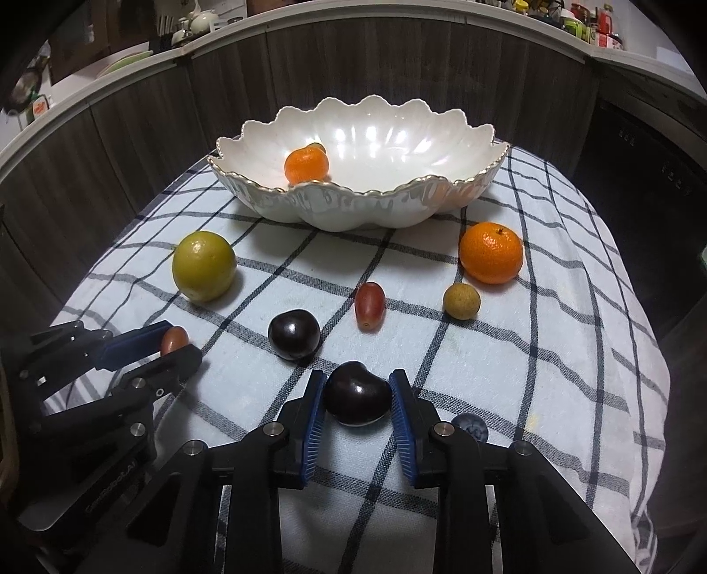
Operator: What gripper opening do I need for the dark plum, in inches?
Robot: 1.1 inches.
Operator: Is it the dark plum or the bowl that's closer to the camera?
Robot: The dark plum.
Operator: depth of the checked cloth
In inches, please.
Robot: 5.3 inches.
